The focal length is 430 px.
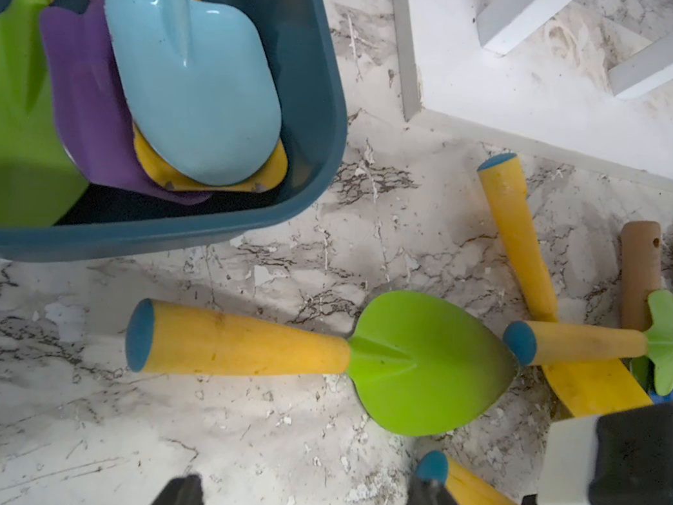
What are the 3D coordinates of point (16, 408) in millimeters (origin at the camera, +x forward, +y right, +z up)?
(153, -121, -55)

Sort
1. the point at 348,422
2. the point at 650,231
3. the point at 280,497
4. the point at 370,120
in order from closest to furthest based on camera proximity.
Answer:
the point at 280,497, the point at 348,422, the point at 370,120, the point at 650,231

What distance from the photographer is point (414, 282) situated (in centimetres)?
26.4

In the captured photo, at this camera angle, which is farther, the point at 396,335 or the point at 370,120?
the point at 370,120

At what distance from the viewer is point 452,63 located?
12.12 inches

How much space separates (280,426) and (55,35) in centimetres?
18.3

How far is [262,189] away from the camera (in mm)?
201

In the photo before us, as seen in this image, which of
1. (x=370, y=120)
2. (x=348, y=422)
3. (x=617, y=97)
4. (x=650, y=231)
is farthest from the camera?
(x=617, y=97)

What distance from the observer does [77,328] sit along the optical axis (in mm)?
170

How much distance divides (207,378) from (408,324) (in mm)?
111

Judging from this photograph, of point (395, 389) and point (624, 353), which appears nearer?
point (395, 389)

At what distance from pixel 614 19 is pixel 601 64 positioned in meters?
0.124

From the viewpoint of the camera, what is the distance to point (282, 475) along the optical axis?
0.198 m

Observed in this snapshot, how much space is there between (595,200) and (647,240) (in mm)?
53

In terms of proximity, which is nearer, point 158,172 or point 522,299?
point 158,172

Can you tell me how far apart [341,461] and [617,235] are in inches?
12.18

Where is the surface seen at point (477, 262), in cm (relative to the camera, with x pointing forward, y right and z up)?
(29.4, 9.1, -0.7)

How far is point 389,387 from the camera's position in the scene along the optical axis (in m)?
0.231

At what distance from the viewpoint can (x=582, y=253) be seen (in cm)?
35.5

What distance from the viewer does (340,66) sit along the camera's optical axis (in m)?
0.277

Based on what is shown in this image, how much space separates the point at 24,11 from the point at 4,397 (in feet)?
0.488

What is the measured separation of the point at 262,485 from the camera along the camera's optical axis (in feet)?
0.630

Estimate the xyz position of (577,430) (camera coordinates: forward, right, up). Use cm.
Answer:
(13.9, 7.3, -5.1)
